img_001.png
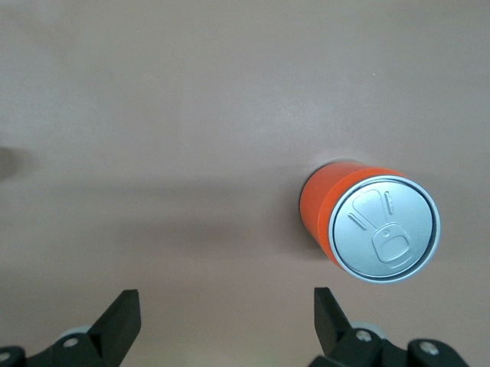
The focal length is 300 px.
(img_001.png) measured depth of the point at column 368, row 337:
11.1 cm.
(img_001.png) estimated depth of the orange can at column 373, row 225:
43.8 cm.
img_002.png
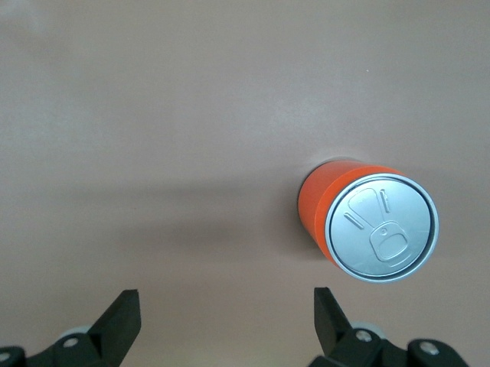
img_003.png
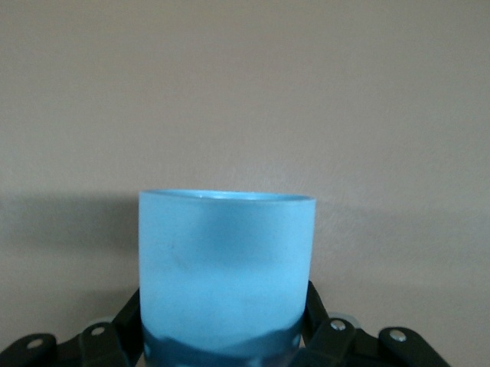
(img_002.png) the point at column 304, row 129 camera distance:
60.8 cm.
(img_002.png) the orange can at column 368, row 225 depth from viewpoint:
43.3 cm.
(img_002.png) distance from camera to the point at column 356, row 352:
9.6 cm.
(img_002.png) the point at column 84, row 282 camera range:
66.6 cm.
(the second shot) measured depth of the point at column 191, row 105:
60.9 cm.
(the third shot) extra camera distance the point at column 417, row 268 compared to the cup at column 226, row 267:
9.3 cm.
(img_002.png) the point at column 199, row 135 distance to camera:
61.7 cm.
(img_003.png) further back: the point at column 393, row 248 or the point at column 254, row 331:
The point at column 393, row 248.
